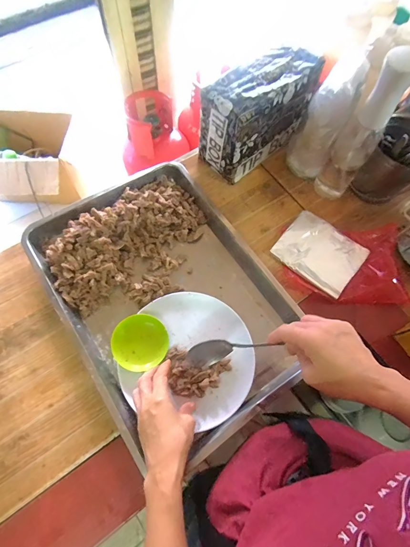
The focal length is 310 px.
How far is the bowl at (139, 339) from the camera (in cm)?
51.1
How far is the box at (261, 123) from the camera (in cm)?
63.3
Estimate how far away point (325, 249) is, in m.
0.606
